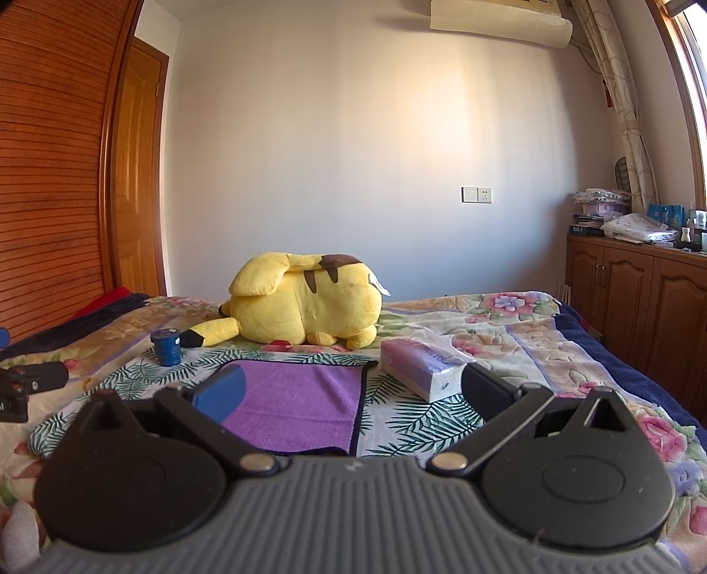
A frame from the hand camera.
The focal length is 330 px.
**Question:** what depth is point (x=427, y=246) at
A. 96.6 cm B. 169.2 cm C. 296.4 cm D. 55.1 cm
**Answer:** B

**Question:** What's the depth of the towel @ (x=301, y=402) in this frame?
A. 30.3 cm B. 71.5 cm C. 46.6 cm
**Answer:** C

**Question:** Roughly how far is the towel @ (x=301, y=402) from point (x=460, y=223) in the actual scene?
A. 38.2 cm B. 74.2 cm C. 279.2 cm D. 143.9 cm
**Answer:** D

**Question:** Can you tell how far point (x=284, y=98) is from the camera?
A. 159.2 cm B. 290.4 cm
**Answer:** A

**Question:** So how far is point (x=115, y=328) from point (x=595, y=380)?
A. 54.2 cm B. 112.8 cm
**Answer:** B

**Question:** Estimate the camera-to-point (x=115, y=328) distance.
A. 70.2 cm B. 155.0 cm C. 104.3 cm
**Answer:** A

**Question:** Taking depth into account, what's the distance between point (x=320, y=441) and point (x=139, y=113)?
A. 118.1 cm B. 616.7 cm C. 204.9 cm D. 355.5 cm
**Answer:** C

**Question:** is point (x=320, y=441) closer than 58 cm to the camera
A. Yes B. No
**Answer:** A

